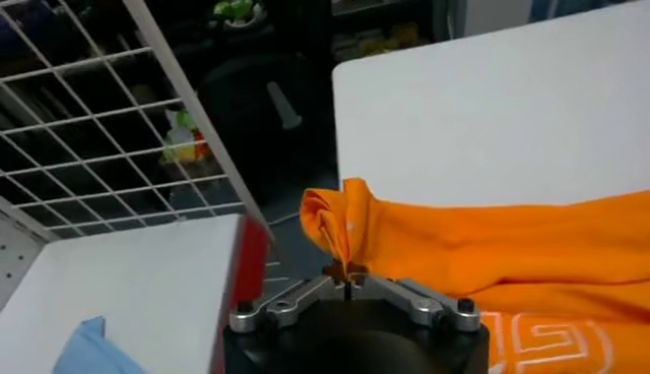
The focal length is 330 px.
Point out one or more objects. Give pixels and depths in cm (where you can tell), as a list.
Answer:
- light blue cloth (85,346): 33.8 cm
- pinched fabric (341,229)

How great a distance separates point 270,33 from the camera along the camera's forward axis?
1.486 m

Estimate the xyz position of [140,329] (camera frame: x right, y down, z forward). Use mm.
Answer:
(-193, 143, 340)

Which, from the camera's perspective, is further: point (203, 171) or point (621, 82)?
point (203, 171)

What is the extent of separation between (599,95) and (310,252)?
1.055 meters

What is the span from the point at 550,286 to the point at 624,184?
0.469 ft

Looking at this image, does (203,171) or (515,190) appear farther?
(203,171)

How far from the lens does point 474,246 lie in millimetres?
287

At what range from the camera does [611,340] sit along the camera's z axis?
0.248 meters

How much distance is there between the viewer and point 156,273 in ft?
1.248

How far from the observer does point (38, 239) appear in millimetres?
459

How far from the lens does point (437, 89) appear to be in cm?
47.0

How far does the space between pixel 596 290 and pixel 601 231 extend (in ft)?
0.198

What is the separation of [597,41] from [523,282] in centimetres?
40.9

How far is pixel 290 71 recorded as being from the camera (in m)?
1.014

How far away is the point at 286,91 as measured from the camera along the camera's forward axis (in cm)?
106.3

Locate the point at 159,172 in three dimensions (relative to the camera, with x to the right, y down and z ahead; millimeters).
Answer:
(-796, -84, 1571)
